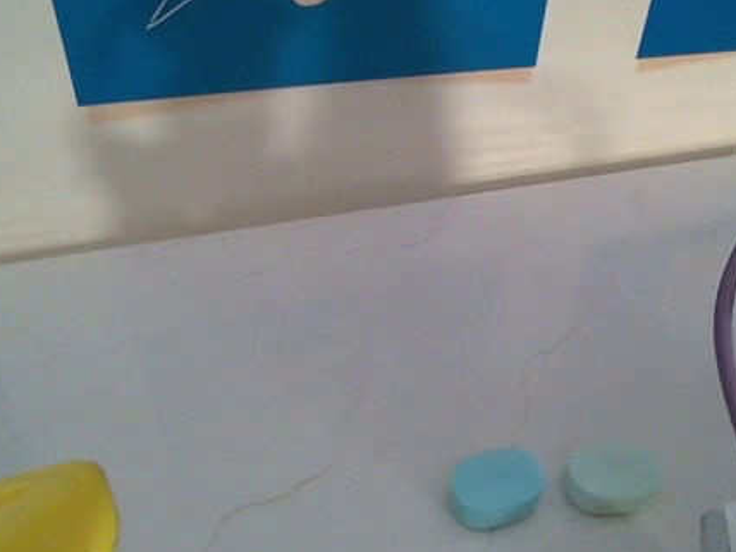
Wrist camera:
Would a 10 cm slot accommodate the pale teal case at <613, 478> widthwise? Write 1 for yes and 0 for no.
1

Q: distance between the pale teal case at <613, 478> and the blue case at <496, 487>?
7.6 cm.

